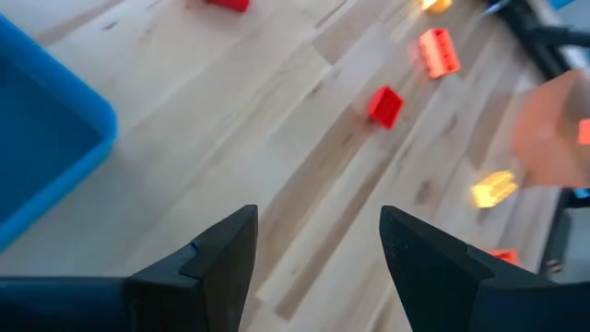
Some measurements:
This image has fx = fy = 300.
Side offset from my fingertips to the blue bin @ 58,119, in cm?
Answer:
Left: 19.7 cm
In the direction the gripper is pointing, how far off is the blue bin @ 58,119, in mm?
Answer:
About 133 mm
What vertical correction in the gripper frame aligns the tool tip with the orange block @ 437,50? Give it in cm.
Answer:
Up: 7.0 cm
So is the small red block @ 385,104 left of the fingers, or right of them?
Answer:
Right
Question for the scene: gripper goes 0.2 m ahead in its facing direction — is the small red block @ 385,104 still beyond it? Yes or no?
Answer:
Yes
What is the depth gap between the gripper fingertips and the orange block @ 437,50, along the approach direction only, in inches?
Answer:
About 14.0 in
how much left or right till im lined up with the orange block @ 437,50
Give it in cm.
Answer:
Right: 18.6 cm
